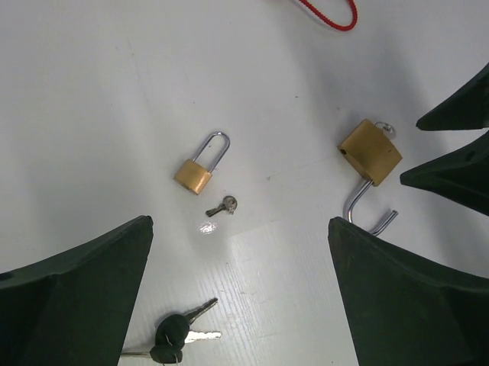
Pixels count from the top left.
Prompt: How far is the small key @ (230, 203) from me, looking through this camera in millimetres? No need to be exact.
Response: Roughly 315 mm.

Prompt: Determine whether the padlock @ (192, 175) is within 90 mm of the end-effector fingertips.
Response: No.

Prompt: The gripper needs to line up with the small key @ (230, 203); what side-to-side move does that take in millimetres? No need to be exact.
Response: 13 mm left.

